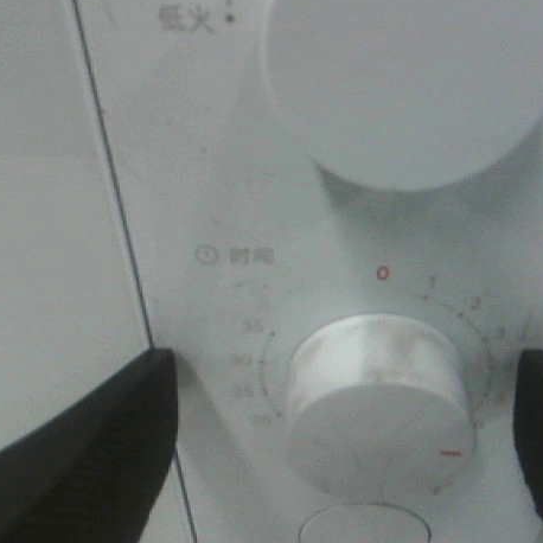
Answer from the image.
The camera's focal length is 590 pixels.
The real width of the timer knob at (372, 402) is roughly 3 cm.
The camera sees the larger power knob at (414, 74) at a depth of 7 cm.
